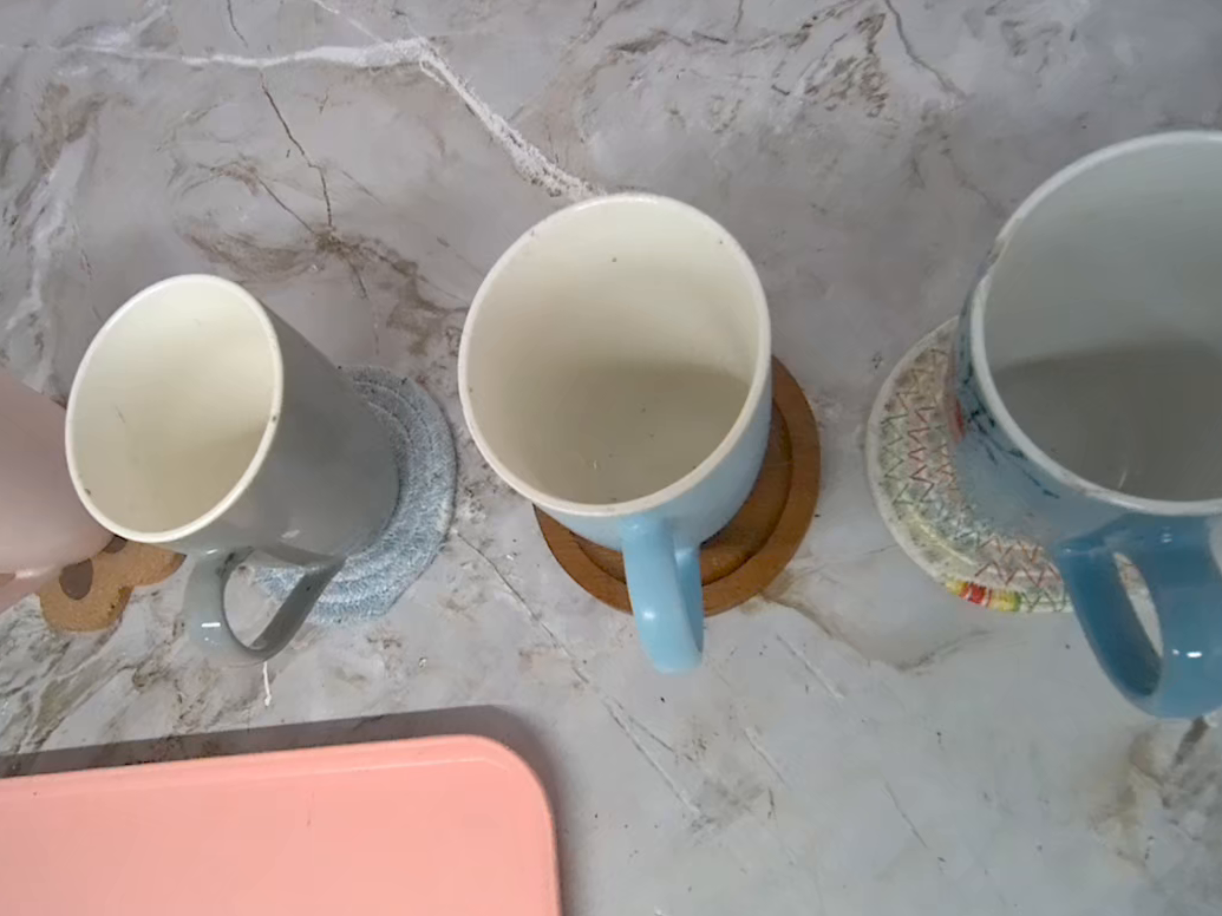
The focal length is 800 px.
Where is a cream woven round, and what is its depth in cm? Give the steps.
Location: (909, 446)
Endpoints: (897, 365), (996, 610)
Apparent span = √((996 - 897)² + (610 - 365)²) = 264 px
Actual span ≈ 8.7 cm
Depth = focal length · actual span / apparent span = 800 · 8.7 / 264 = 26.4 cm
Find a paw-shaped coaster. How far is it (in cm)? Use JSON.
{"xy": [85, 583], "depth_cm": 37.3}
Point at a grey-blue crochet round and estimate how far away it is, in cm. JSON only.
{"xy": [413, 485], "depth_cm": 33.3}
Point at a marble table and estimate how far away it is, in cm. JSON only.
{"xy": [1041, 888], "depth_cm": 25.1}
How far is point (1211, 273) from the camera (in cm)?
20.0
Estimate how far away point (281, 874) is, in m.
0.321
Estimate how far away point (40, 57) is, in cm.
46.3
